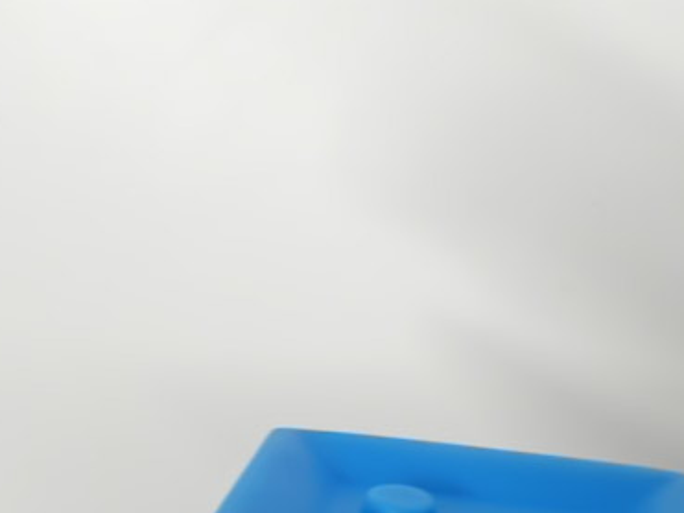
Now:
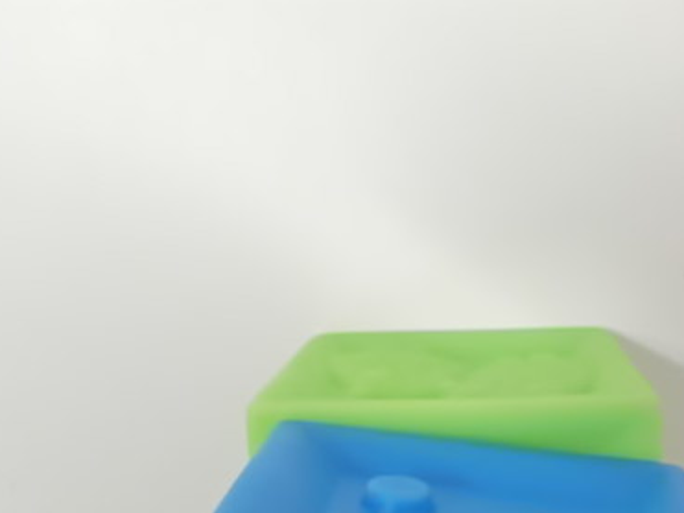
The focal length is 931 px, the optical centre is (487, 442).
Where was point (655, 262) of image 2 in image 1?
out of view
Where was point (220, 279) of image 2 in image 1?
out of view
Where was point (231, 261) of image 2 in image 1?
out of view
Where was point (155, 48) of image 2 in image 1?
out of view
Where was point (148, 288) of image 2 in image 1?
out of view
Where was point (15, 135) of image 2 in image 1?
out of view
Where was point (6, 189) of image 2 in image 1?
out of view
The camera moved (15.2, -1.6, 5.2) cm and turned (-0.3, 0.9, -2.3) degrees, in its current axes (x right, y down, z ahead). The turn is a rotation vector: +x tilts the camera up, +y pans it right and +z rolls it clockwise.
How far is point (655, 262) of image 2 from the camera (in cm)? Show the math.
In image 1: out of view, so can't triangulate
Depth ≈ 16.4 cm
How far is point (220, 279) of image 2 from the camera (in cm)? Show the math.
In image 1: out of view, so can't triangulate
Depth ≈ 16.5 cm
